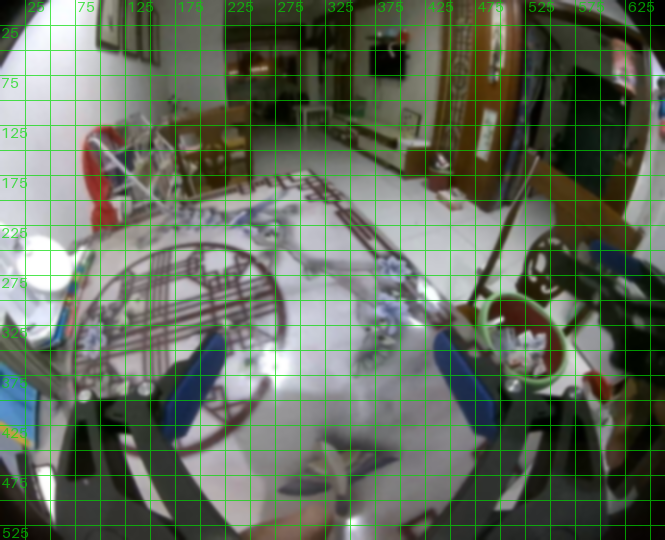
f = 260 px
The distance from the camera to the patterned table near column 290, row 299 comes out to 38.8 cm.
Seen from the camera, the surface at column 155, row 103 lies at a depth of 181.8 cm.
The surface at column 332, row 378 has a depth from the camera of 29.2 cm.
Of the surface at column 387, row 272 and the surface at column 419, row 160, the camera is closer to the surface at column 387, row 272.
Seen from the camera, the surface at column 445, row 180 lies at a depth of 221.4 cm.
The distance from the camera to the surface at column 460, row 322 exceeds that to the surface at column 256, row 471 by 14.9 cm.
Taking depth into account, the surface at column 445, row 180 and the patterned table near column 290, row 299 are 232.1 cm apart.
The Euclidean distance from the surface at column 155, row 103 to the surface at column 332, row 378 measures 296.6 cm.
